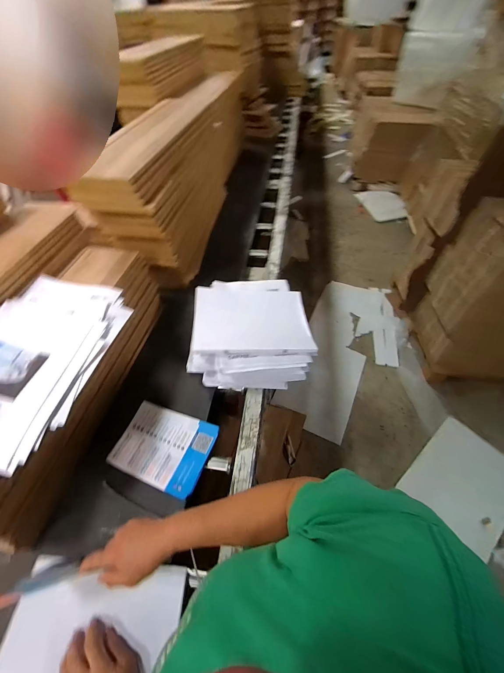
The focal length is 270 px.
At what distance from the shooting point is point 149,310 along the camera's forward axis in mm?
851

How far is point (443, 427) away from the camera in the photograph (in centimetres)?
143.8

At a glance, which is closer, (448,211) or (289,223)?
(448,211)

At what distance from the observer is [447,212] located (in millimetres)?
1456

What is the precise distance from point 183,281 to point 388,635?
92.7 cm

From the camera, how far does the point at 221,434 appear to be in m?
0.875

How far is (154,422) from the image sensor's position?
2.204 ft

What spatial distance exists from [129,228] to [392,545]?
825mm

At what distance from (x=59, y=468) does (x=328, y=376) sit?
150.1 cm

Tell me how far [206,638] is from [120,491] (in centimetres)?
46.2

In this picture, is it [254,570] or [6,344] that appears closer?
[254,570]

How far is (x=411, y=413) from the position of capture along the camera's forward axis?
1.456 meters

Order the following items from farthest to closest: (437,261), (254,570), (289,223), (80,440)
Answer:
(289,223) > (437,261) > (80,440) > (254,570)

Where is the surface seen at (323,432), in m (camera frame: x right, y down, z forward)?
(0.395, 0.531, 1.522)

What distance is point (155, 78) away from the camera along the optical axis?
138.2 centimetres

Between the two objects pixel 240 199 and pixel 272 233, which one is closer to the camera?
pixel 272 233

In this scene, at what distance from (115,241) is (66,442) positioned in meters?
0.597

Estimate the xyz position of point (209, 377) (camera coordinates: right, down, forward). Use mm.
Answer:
(-110, 107, 705)

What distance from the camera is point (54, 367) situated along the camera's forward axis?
0.525 meters

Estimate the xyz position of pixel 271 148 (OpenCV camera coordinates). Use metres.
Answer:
(0.134, -1.323, 1.928)

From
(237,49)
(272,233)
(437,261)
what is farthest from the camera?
(237,49)

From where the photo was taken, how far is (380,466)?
4.197 ft

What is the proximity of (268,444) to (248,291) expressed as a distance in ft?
1.558
